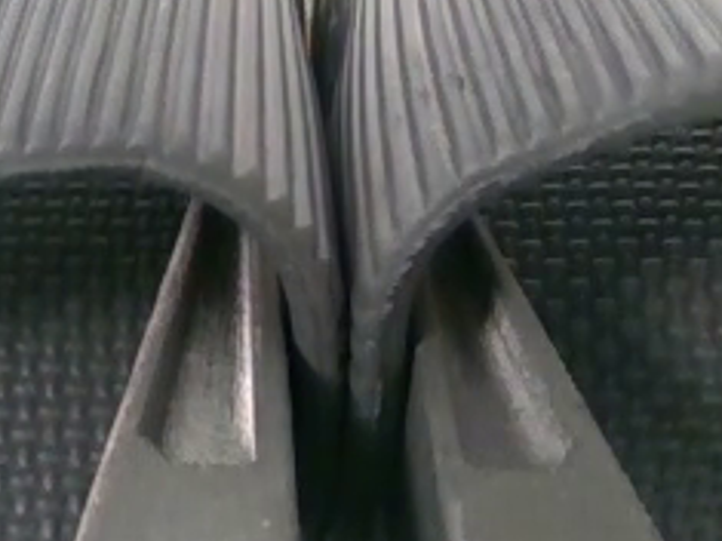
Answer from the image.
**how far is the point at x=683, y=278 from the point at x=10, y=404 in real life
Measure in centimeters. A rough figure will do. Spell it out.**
Six centimetres

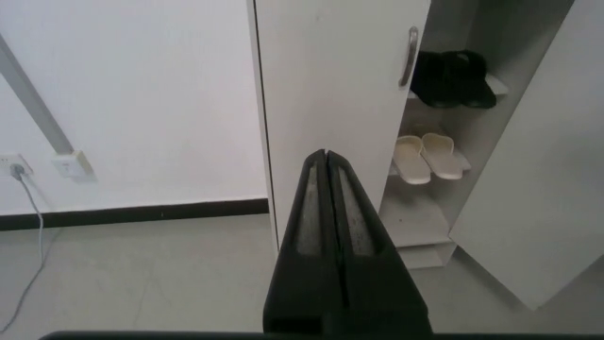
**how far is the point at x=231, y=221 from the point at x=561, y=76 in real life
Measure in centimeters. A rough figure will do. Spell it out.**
One hundred five centimetres

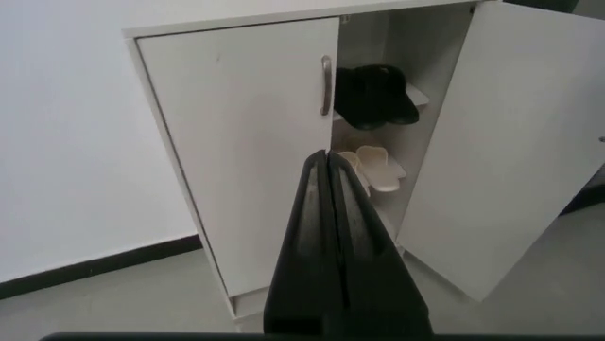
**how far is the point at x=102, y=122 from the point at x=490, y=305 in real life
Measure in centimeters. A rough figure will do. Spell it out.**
One hundred thirty centimetres

